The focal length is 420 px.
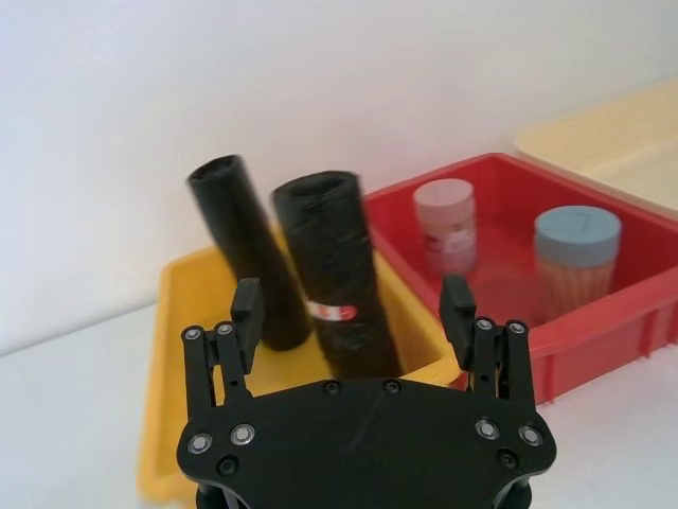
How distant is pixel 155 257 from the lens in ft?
1.36

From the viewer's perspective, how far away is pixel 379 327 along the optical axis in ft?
0.85

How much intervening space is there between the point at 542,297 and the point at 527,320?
1.15 inches

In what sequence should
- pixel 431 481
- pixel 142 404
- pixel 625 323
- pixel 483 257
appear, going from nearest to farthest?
1. pixel 431 481
2. pixel 625 323
3. pixel 142 404
4. pixel 483 257

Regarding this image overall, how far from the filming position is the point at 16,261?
37.1cm

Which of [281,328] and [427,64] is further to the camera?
[427,64]

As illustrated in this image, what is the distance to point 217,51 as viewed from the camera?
367mm

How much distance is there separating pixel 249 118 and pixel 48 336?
30.1cm

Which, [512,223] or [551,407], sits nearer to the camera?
[551,407]

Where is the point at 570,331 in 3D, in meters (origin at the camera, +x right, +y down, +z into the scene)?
(0.129, 0.042, 0.231)

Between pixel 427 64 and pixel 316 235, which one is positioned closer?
pixel 316 235

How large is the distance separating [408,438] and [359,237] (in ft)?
0.43

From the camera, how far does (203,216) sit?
0.30 metres

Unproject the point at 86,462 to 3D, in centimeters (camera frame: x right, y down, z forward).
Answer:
(-19.0, 15.6, 31.2)

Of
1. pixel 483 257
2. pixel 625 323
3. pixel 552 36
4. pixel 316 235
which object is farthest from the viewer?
pixel 552 36

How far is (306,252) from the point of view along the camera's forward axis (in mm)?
221

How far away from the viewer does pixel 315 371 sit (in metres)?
0.34

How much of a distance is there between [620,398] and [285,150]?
0.35 meters

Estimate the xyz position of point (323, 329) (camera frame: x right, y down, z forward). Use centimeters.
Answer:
(-0.9, 4.5, 25.4)

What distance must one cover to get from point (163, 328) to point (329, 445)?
0.25 metres

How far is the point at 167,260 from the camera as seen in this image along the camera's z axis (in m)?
0.42

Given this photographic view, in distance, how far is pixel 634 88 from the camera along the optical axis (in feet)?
1.82

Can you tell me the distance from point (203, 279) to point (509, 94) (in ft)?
1.34
